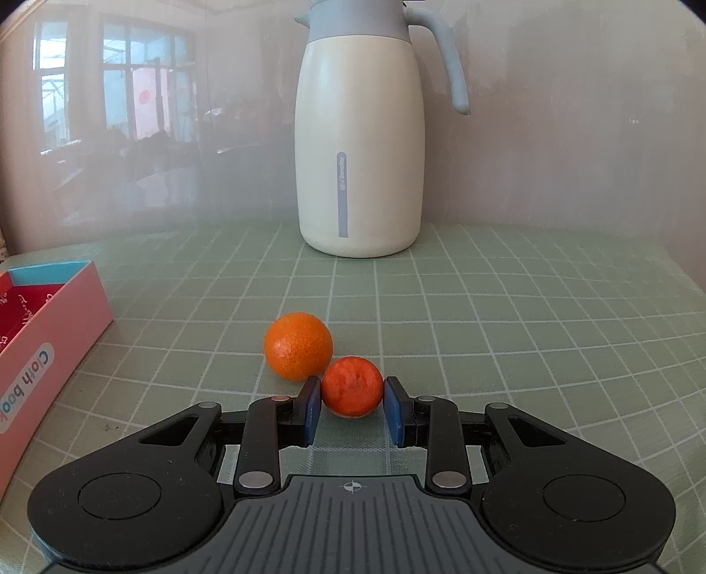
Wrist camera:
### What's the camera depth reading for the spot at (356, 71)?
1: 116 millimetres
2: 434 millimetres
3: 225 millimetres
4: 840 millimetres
3

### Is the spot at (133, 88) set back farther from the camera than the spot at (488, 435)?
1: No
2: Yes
2

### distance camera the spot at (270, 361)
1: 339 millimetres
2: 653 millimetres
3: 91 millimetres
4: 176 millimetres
4

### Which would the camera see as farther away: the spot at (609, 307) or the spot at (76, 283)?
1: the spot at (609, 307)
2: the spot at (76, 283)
1

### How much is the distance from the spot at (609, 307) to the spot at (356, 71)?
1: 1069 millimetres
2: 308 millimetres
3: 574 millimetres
2

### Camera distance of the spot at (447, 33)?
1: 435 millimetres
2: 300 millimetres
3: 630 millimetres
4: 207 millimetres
4

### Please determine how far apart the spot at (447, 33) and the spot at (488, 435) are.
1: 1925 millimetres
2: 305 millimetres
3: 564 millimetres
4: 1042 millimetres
2

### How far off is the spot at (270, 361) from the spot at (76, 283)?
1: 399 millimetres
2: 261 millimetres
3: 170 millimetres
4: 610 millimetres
3

